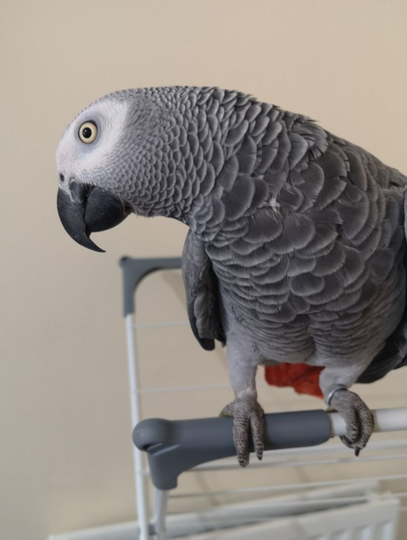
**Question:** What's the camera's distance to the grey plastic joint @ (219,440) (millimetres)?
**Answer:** It's roughly 361 millimetres from the lens.

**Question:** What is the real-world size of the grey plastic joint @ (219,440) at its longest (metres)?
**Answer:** It comes to about 0.110 metres.

